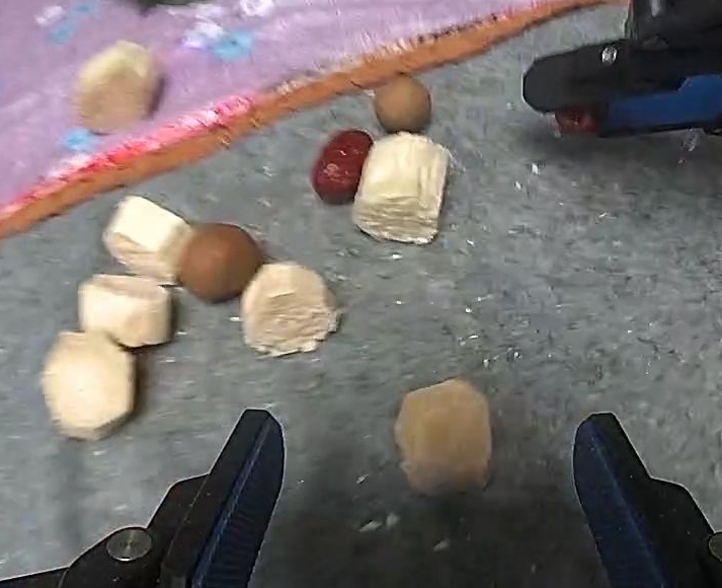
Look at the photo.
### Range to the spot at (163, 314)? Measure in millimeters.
185 mm.

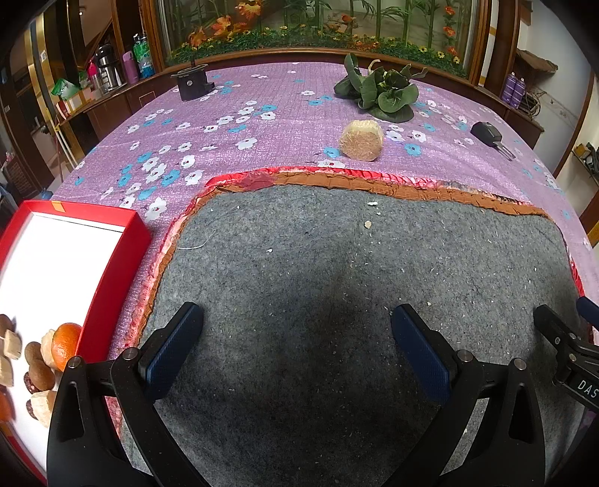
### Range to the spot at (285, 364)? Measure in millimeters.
96 mm.

